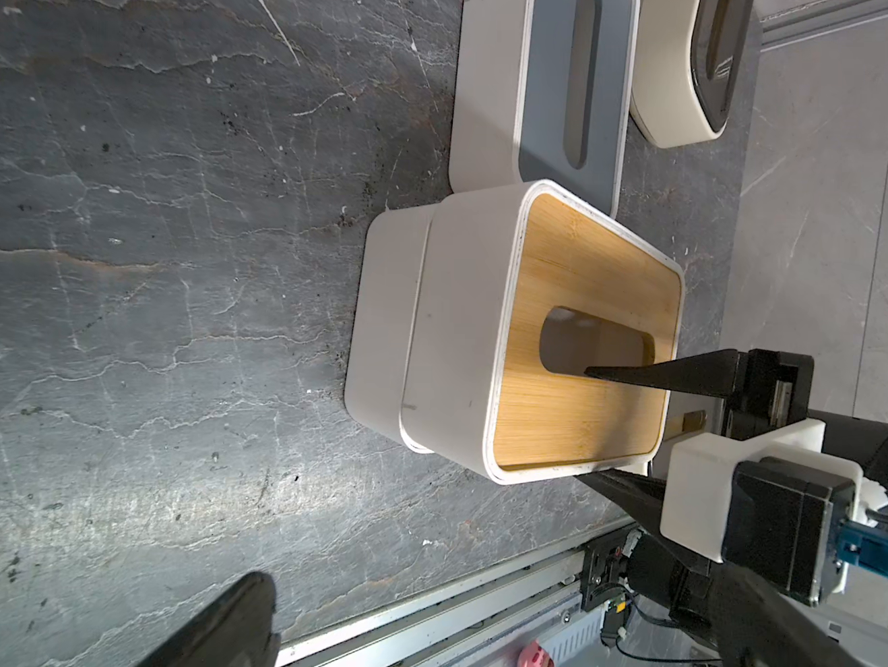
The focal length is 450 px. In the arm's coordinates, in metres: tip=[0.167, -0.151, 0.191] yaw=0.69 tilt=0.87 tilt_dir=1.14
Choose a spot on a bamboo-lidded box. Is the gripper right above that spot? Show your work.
Bamboo-lidded box: pixel (585, 293)
Going straight down, the gripper lands at: (223, 420)
Error right in the picture ≈ 0.127 m
Error up in the picture ≈ 0.056 m
Picture right, in the arm's axes = (cos(yaw), sin(yaw)) = (cos(0.69), sin(0.69)) = (0.771, 0.637)
Picture up, in the arm's axes = (-sin(yaw), cos(yaw)) = (-0.637, 0.771)
Move = error right × picture right + error up × picture up = 0.127 × (0.771, 0.637) + 0.056 × (-0.637, 0.771) = (0.062, 0.124) m
New position = tip + move = (0.167, -0.151) + (0.062, 0.124) = (0.229, -0.027) m
Length of the move = √(0.062² + 0.124²) = 0.139 m
Lined up (within 0.02 m)? 0.139 ≥ 0.02, so no
